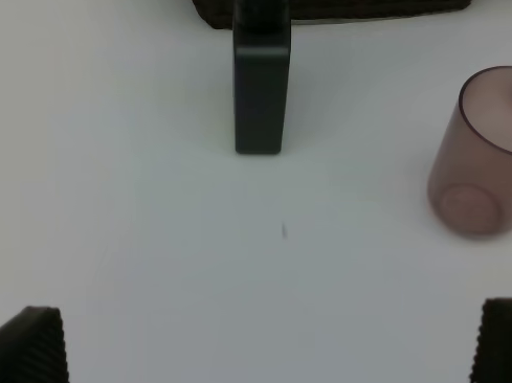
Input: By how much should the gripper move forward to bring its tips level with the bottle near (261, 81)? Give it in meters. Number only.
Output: 0.269
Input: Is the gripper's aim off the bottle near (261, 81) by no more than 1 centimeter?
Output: No.
